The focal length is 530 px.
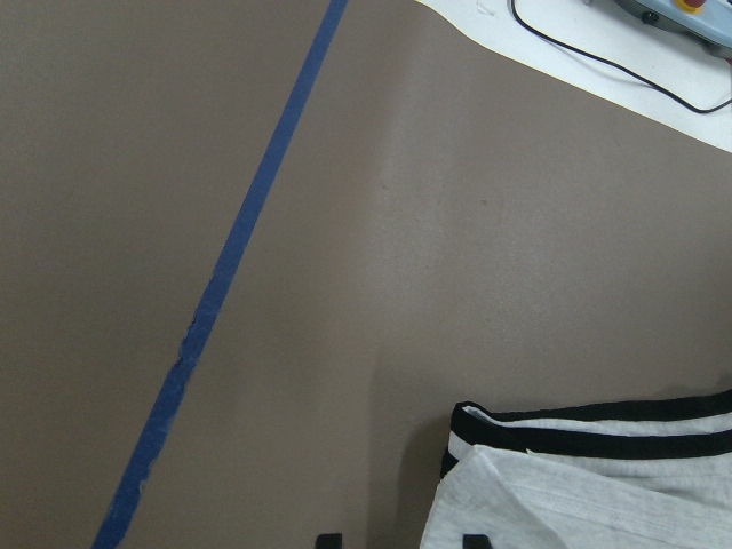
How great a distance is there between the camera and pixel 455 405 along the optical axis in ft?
0.856

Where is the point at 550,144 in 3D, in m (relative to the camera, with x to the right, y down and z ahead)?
(0.117, -0.085, 0.338)

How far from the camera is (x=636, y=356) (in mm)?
297

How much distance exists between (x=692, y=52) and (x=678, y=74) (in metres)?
0.047

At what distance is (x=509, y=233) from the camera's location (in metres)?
0.306

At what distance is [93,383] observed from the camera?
0.740 feet

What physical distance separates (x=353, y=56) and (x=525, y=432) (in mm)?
236

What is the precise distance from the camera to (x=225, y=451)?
0.749 ft

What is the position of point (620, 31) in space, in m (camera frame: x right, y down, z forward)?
(0.267, -0.259, 0.558)

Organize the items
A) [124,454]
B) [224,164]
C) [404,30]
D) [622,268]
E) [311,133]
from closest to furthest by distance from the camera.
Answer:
[124,454]
[224,164]
[311,133]
[622,268]
[404,30]

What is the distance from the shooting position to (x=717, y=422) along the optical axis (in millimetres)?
293

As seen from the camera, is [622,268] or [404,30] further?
[404,30]

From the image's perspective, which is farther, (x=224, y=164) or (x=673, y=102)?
(x=673, y=102)

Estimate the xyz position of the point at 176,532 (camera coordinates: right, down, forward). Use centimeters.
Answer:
(-7.6, 10.3, 21.4)

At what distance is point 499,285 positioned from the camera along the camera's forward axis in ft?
0.958

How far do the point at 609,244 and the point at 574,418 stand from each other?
111mm

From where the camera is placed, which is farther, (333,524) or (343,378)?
(343,378)

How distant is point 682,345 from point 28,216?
0.350 metres

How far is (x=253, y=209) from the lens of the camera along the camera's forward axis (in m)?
0.272

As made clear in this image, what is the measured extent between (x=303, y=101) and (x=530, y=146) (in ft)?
0.468

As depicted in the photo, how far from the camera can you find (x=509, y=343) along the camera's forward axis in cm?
28.0

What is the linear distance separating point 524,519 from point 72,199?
0.250 metres

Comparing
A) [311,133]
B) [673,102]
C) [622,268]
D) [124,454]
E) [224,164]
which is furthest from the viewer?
[673,102]
